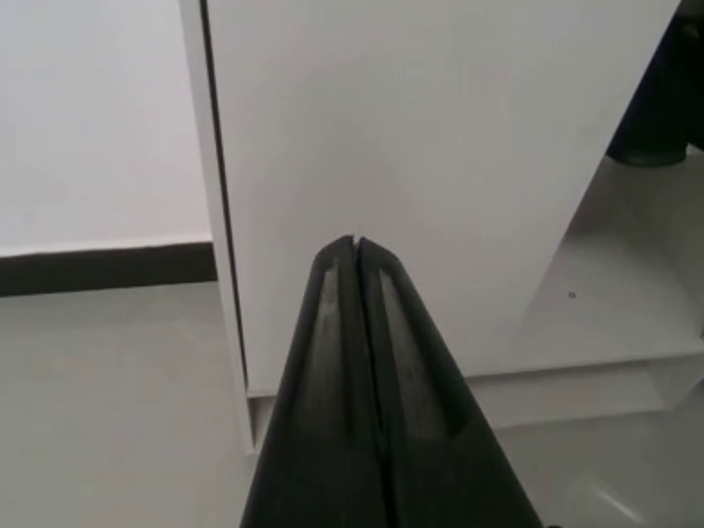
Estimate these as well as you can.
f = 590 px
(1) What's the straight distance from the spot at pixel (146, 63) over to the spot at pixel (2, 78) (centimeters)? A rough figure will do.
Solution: A string stretched from the spot at pixel (146, 63) to the spot at pixel (2, 78) would measure 12cm.
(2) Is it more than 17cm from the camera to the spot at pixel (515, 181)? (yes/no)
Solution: yes
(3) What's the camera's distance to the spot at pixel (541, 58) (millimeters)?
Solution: Relative to the camera, the spot at pixel (541, 58) sits at a depth of 277mm.
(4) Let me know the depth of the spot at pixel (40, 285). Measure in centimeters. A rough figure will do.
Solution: The spot at pixel (40, 285) has a depth from the camera of 60cm.
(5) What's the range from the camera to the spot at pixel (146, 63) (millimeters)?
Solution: In camera coordinates, the spot at pixel (146, 63) has a depth of 472mm.
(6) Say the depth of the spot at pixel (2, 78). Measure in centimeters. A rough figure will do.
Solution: The spot at pixel (2, 78) appears at a camera distance of 46cm.
